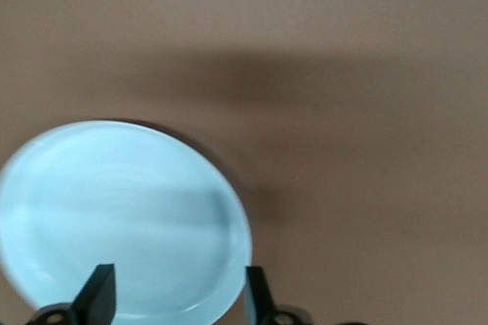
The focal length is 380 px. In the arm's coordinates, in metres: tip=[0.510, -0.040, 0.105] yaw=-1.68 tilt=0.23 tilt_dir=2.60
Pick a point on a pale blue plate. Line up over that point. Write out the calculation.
Pale blue plate: at (94, 192)
Where the gripper would land: (204, 187)
Error right in the picture ≈ -0.080 m
Error up in the picture ≈ -0.007 m
Picture right, in the arm's axes = (cos(yaw), sin(yaw)) = (cos(-1.68), sin(-1.68)) = (-0.109, -0.994)
Picture up, in the arm's axes = (-sin(yaw), cos(yaw)) = (0.994, -0.109)
Move = error right · picture right + error up · picture up = -0.080 · (-0.109, -0.994) + (-0.007) · (0.994, -0.109) = (0.002, 0.080) m
Goal = tip + move = (0.510, -0.040) + (0.002, 0.080) = (0.512, 0.040) m
Length of the move = √(0.002² + 0.080²) = 0.080 m
Lined up already (within 0.02 m)? 0.080 ≥ 0.02, so no
